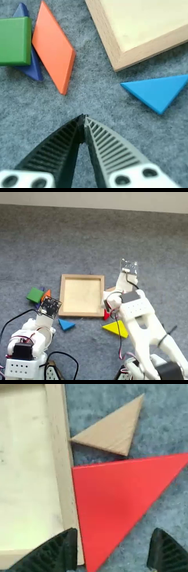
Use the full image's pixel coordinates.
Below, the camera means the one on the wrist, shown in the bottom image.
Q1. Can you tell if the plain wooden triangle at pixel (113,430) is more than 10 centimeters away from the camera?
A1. Yes.

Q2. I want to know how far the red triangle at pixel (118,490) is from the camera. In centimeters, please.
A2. About 14.3 centimeters.

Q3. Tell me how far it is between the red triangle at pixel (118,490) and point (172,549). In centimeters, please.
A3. About 4.7 centimeters.

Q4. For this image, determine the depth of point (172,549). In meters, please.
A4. About 0.107 meters.

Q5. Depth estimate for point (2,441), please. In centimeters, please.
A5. About 16.0 centimeters.

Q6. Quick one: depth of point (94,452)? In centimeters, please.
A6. About 15.3 centimeters.

